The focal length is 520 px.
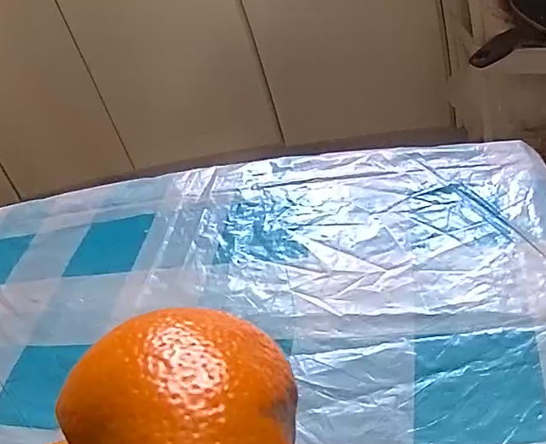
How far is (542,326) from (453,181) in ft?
0.39

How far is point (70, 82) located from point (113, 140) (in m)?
0.17

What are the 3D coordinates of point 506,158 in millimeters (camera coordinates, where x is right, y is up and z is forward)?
(150, 48, 314)

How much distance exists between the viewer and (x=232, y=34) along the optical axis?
39.39 inches

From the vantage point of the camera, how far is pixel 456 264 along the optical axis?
25.1 centimetres

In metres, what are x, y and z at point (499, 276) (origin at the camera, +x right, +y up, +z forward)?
(0.111, -0.022, 0.238)

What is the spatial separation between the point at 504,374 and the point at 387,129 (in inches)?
36.68

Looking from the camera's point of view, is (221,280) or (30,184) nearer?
(221,280)

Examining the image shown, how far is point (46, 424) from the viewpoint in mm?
230

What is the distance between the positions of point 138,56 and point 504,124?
727 mm

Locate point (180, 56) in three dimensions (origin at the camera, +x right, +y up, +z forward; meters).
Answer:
(-0.181, 0.352, 1.043)

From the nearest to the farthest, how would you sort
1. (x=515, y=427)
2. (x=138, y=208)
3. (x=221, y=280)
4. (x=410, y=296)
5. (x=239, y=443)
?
(x=239, y=443) → (x=515, y=427) → (x=410, y=296) → (x=221, y=280) → (x=138, y=208)

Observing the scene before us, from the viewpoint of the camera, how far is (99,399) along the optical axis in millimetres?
92

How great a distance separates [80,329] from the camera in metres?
0.28

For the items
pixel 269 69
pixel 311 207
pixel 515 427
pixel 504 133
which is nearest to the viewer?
pixel 515 427

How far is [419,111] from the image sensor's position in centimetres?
104.3

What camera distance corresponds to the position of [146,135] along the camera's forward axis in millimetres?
1172

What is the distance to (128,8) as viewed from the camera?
984 millimetres

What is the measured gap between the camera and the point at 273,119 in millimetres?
1107

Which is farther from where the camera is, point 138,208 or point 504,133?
point 504,133

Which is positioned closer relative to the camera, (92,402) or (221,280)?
(92,402)

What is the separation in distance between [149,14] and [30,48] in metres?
0.30

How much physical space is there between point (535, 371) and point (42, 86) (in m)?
1.19
